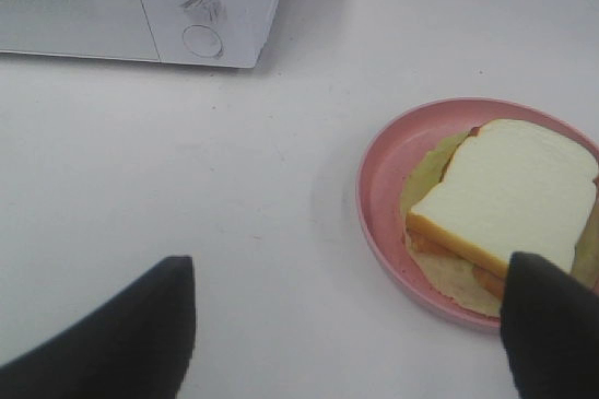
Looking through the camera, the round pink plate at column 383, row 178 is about 445 mm away.
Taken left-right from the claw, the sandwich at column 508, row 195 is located 117 mm to the right.
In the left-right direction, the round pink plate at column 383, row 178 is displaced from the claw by 34 mm to the right.
